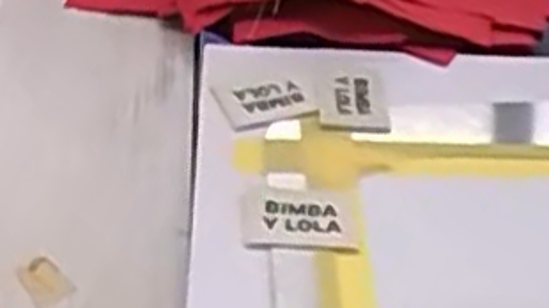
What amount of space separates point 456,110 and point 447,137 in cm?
2.1

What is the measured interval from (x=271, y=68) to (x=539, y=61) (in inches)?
5.89

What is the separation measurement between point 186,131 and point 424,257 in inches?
5.23

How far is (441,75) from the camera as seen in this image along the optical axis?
0.572 meters

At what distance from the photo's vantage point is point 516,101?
568 mm

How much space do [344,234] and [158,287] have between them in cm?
8.2

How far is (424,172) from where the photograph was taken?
0.508 m

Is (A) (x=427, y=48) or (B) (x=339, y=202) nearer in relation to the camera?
(B) (x=339, y=202)

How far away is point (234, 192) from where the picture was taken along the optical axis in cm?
48.8

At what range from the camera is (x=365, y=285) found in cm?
45.6

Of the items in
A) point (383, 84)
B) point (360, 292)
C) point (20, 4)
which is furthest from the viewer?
point (20, 4)

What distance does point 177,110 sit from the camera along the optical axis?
21.51 inches

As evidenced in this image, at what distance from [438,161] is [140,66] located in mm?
172

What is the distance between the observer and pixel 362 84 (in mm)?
547

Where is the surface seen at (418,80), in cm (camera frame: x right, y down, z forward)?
(7.4, -3.8, 56.1)

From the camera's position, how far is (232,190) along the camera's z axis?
1.608ft

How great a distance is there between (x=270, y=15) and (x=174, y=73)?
0.192ft

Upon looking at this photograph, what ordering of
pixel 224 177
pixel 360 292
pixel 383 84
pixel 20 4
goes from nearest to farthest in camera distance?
pixel 360 292 < pixel 224 177 < pixel 383 84 < pixel 20 4

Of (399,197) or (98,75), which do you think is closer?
(399,197)

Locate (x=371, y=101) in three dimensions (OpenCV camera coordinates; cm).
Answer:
(4.8, -2.6, 54.0)

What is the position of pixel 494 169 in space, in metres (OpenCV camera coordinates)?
(0.103, 0.007, 0.514)

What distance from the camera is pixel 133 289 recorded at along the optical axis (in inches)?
18.00
